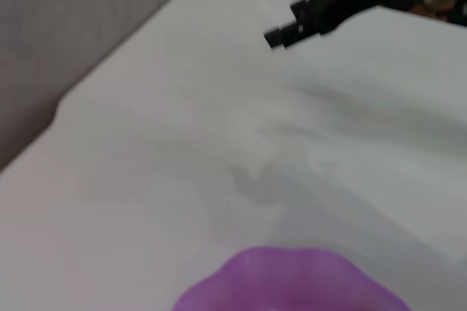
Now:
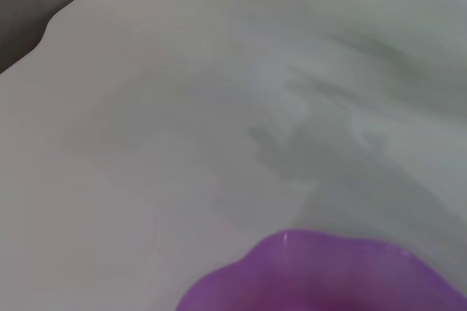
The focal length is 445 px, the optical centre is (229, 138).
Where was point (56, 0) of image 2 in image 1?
[61, 83]
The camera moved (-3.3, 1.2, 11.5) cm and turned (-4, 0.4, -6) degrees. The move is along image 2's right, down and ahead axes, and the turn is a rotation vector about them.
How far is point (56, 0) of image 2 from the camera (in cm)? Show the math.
Match in image 1: (61, 83)
Lens distortion: small
With the camera's turn undone = (61, 83) rotated by (4, -0.4, 6) degrees = (64, 33)
Shift in y = 33 − 0 = 33 px
Pixels from centre = 33 − 138 = -105 px
Depth = (focal length × move down − pixels from centre × move ahead) ÷ shift = (445 × 1.2 − (-105) × 11.5) ÷ 33 = (534 − (-1207.5)) ÷ 33 = 1741.5 ÷ 33 = 52.8 cm
